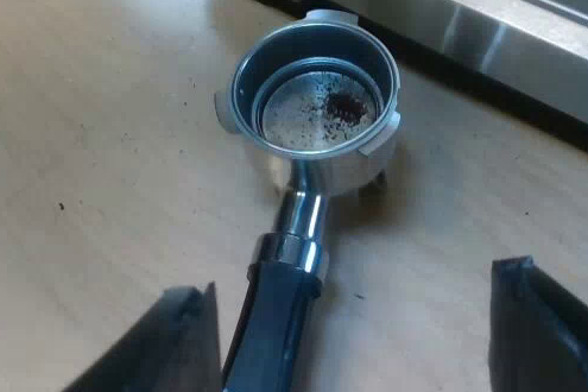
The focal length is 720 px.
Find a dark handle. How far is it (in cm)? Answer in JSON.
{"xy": [260, 364], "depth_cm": 22.5}
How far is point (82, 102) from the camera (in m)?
0.34
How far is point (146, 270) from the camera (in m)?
0.28
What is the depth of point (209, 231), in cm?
29.2
